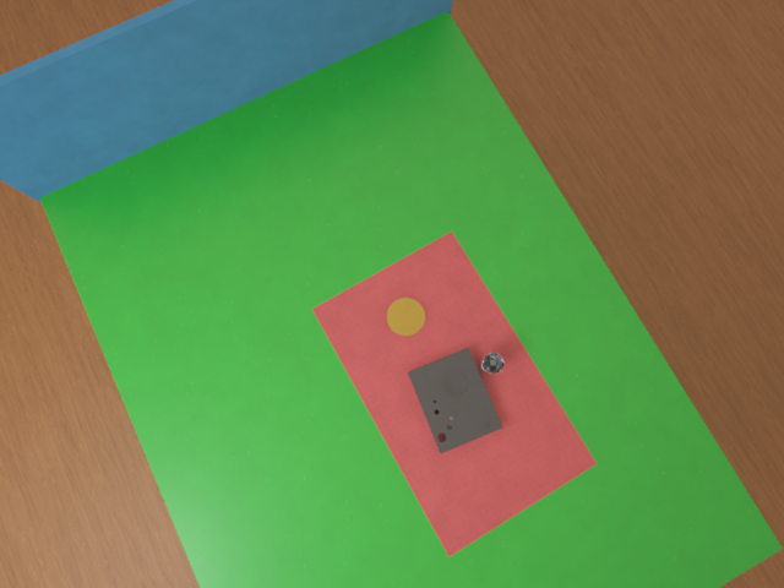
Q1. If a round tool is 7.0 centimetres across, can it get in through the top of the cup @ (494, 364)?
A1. no

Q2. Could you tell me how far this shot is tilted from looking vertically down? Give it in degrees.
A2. around 12 degrees

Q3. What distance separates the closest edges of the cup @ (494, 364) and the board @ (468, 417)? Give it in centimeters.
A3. around 1.1 centimetres

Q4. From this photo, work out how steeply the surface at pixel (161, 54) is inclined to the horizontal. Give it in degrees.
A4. around 90 degrees

